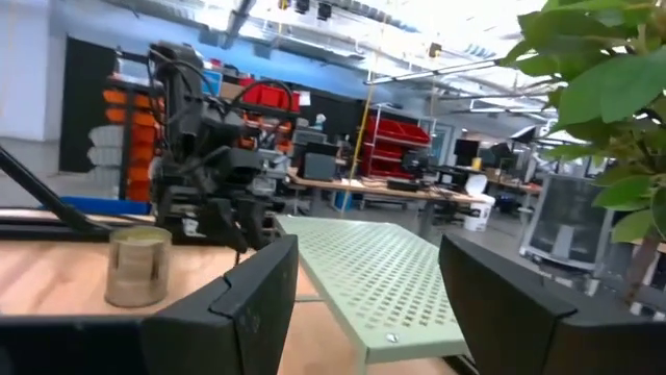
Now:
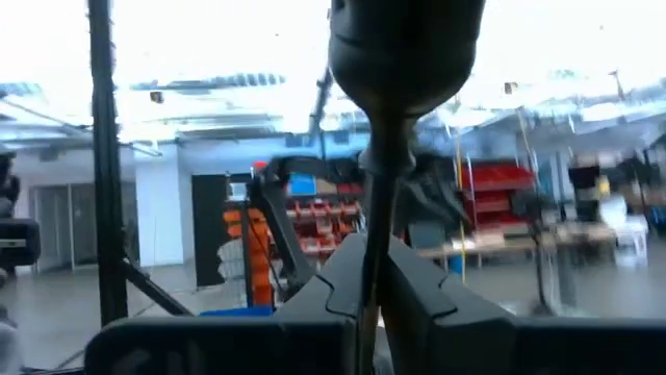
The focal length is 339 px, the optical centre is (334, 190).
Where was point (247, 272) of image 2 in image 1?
[123, 163]
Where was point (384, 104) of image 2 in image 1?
moved
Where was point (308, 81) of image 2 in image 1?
out of view
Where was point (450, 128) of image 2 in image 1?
[371, 73]
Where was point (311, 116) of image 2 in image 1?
[233, 12]
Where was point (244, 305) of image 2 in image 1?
[114, 198]
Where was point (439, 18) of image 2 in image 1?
moved
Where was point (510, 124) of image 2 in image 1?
[424, 86]
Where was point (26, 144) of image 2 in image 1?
out of view
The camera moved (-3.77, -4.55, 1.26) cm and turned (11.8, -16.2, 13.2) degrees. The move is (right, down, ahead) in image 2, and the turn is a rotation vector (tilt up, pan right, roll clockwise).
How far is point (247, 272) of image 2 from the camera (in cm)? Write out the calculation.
In image 1: (123, 163)
Lens distortion: small
Without the rotation = (123, 163) rotated by (-11.8, 16.2, -13.2) degrees = (243, 266)
Disparity in y = 266 - 272 = -6 px, too small to triangulate
Estimated depth ≈ 266.0 cm
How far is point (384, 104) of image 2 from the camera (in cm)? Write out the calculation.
In image 1: it moved, so can't triangulate
Estimated depth ≈ 7.0 cm
